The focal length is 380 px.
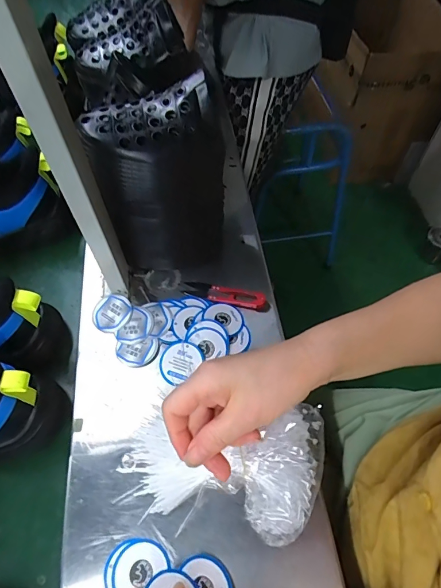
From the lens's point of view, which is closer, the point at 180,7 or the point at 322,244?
the point at 180,7

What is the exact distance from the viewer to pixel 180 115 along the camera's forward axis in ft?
1.202

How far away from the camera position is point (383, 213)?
1.580 meters

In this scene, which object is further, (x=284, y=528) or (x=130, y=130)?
(x=130, y=130)

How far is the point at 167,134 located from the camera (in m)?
0.370

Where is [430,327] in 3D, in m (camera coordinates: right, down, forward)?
(0.180, 0.029, 0.325)

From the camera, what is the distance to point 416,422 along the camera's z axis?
1.383ft

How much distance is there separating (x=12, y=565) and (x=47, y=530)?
0.121 ft

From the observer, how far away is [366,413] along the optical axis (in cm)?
50.3

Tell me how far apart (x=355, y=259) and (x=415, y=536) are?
1232 millimetres

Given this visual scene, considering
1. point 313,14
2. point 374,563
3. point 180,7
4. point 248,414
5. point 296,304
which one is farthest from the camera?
point 296,304

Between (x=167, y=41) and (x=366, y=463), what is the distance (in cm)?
53.3

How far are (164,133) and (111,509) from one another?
0.360m

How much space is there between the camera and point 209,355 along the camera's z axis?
0.425 meters

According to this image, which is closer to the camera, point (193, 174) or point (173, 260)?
point (193, 174)

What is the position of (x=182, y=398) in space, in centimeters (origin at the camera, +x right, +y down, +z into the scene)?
(-2.7, 7.6, 27.6)

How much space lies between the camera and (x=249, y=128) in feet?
2.553

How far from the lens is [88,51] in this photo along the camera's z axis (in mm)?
461

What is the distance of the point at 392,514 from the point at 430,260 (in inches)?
52.03

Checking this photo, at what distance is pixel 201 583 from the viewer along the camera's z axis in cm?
30.8

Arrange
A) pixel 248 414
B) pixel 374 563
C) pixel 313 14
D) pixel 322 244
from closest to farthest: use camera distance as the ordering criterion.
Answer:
pixel 248 414 < pixel 374 563 < pixel 313 14 < pixel 322 244

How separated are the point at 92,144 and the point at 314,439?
35.6 cm

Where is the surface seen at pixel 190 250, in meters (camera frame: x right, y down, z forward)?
(-0.038, -0.055, 0.481)
